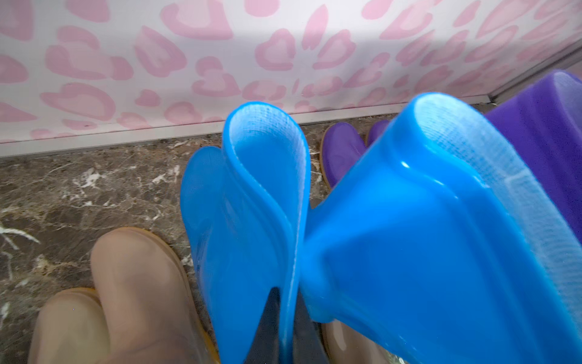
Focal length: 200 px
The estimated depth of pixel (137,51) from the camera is 9 in.
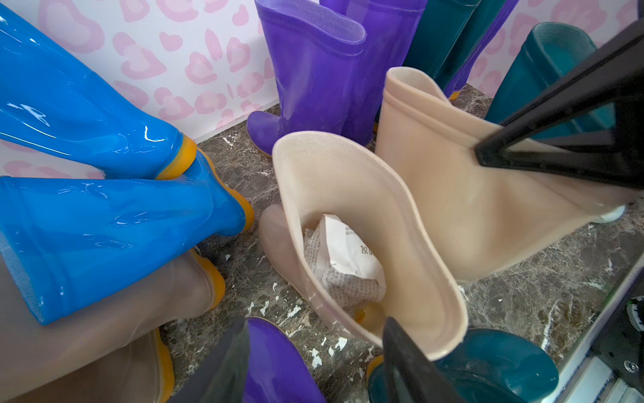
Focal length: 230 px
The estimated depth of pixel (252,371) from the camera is 11 in.
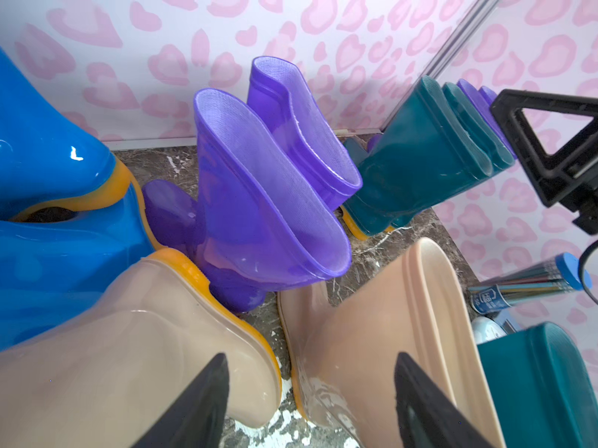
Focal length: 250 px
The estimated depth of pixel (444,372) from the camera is 6 in.
